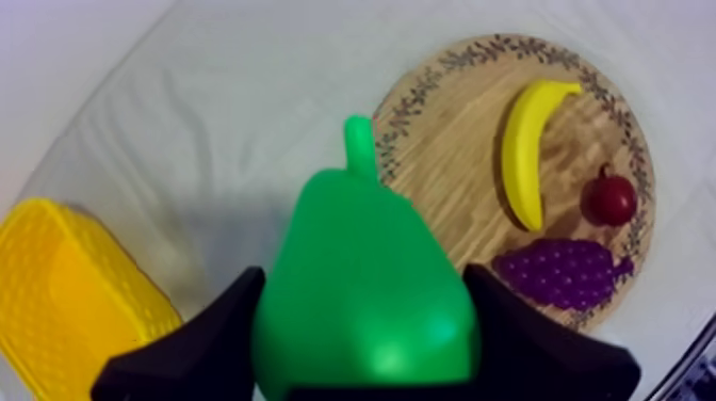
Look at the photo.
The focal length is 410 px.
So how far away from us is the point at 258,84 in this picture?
About 40.6 cm.
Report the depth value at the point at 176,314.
About 39.5 cm.
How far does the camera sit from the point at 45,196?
About 42.3 cm.
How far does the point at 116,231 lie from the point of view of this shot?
About 41.3 cm.
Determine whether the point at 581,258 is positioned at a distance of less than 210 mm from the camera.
No.
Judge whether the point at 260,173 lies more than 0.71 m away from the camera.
No.
